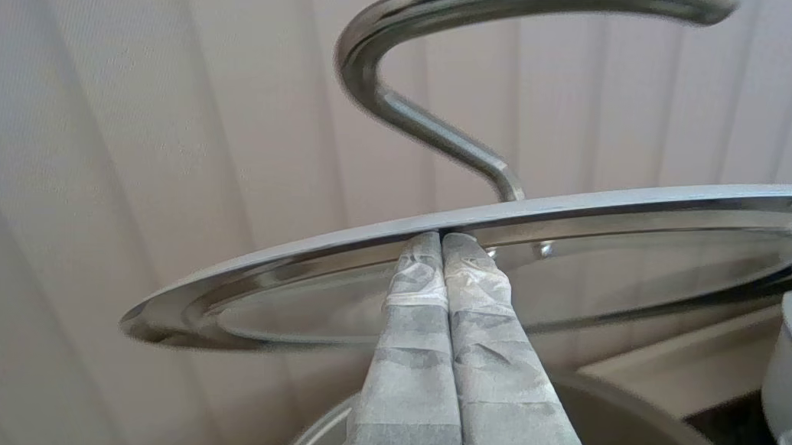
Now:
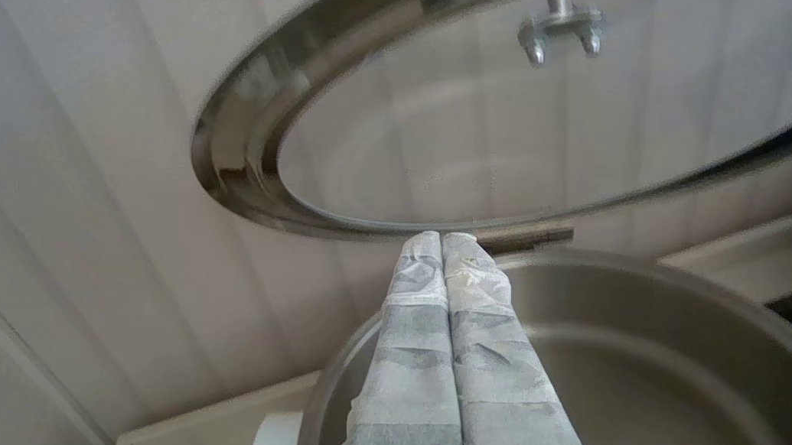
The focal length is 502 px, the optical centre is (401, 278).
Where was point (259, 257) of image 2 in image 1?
[199, 352]
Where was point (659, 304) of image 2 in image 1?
[603, 423]
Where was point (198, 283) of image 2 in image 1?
[130, 377]
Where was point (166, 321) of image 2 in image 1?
[90, 416]
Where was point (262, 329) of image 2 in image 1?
[197, 426]
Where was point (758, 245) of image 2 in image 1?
[694, 354]
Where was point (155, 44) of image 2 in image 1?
[106, 141]
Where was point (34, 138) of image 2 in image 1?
out of view
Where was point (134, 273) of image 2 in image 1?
[58, 366]
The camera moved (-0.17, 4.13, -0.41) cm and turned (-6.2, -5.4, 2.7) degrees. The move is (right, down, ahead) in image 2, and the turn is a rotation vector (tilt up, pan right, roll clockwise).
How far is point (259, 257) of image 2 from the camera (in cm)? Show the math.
Same point in image 1: (199, 352)
Lens distortion: small
With the camera's turn undone = (199, 352) rotated by (6.2, 5.4, -2.7) degrees = (256, 304)
Parallax in y = 304 - 257 = 47 px
Pixels from centre = 304 - 278 = 26 px
Depth = (focal length · move down - pixels from centre · move ahead) / parallax = (502 · 4.13 - 26 · (-0.41)) / 47 = (2073.26 - (-10.66)) / 47 = 2083.92 / 47 = 44.3 cm
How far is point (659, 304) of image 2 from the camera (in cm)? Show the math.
Same point in image 1: (603, 423)
Lens distortion: small
With the camera's turn undone = (603, 423) rotated by (6.2, 5.4, -2.7) degrees = (660, 360)
Parallax in y = 360 - 304 = 56 px
Pixels from centre = 360 - 278 = 82 px
Depth = (focal length · move down - pixels from centre · move ahead) / parallax = (502 · 4.13 - 82 · (-0.41)) / 56 = (2073.26 - (-33.62)) / 56 = 2106.88 / 56 = 37.6 cm
